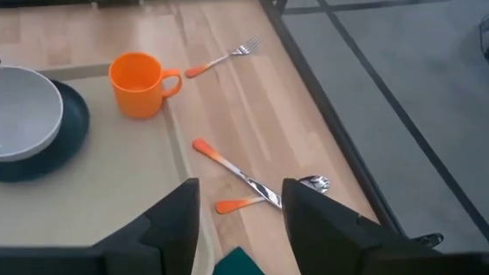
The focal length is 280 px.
Using clock directions with 12 straight ahead, is the orange mug nearer 3 o'clock or 9 o'clock for someone behind the camera facing the same way? 9 o'clock.
Would a small leftward shift of the gripper, as seen by the wrist camera, take it toward or away from the orange mug? Toward.
